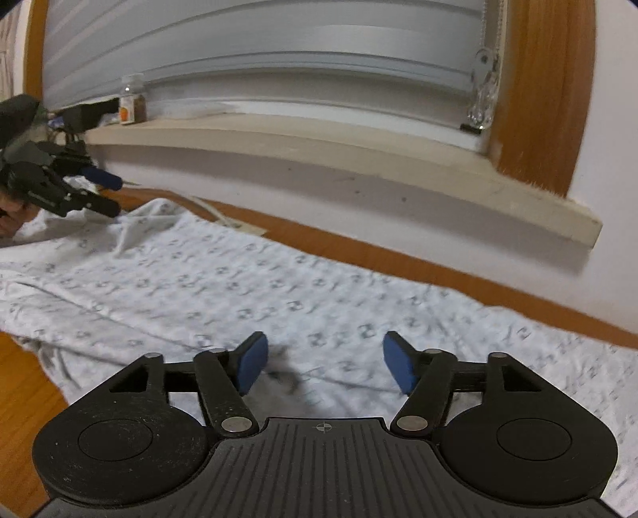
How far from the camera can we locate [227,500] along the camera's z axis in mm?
36

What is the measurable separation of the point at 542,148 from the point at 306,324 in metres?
0.248

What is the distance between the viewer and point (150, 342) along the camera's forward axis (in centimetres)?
16.8

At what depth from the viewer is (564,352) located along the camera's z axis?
7.54 inches

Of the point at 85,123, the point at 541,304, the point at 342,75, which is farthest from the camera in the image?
the point at 85,123

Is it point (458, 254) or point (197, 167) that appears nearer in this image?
point (458, 254)

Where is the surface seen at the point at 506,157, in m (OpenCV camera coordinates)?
(0.165, -0.099, 0.218)

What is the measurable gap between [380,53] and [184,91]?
0.323m

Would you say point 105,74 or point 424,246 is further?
point 105,74

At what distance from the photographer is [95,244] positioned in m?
0.266

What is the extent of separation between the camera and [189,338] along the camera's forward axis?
0.587 feet

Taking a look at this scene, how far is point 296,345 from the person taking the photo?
0.613 feet

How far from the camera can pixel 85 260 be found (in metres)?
0.242

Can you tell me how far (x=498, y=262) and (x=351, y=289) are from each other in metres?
0.164

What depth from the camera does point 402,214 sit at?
0.295m

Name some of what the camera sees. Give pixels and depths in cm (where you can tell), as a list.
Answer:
- sill (319, 148): 25.1 cm
- wood floor (24, 403)

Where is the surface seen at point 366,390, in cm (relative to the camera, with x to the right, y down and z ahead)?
(2.6, 6.9, 16.3)

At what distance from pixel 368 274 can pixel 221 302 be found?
0.126m
